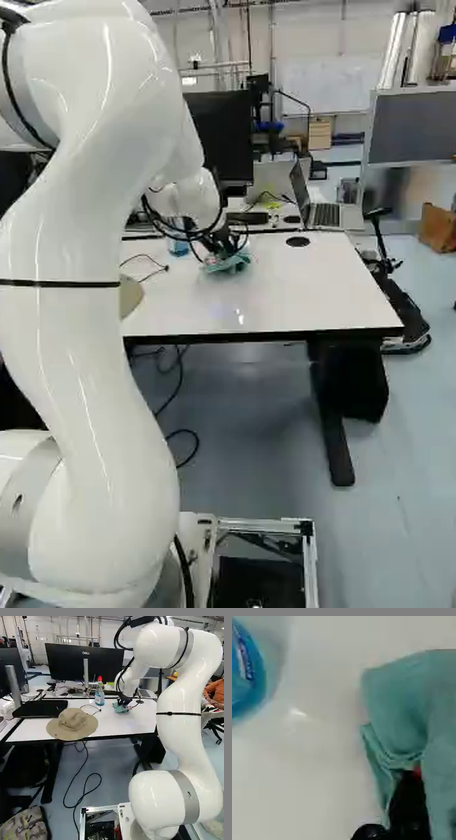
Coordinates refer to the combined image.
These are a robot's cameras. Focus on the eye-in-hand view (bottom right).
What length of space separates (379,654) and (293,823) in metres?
0.148

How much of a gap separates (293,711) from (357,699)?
5.3 cm

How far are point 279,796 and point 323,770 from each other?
36 mm

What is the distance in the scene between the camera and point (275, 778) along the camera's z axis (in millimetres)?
246

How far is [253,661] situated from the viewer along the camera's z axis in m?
0.257

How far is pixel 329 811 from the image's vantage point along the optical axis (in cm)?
22.3

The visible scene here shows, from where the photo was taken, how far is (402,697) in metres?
0.165

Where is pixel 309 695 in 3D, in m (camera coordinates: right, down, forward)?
(-0.027, -0.028, 0.257)

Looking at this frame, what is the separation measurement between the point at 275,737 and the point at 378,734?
105 mm

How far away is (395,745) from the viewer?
171mm

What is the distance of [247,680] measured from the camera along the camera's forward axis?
24.6 centimetres

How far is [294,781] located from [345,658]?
10.8 centimetres

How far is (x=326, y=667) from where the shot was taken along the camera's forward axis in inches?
10.18

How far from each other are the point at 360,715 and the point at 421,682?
0.087 m

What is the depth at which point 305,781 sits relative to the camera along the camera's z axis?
236mm

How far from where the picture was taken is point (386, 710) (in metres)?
0.174

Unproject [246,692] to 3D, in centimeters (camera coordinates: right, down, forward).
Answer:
(-6.9, -2.8, 25.0)

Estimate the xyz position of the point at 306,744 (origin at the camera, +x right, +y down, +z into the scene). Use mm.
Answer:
(-27, 13, 245)
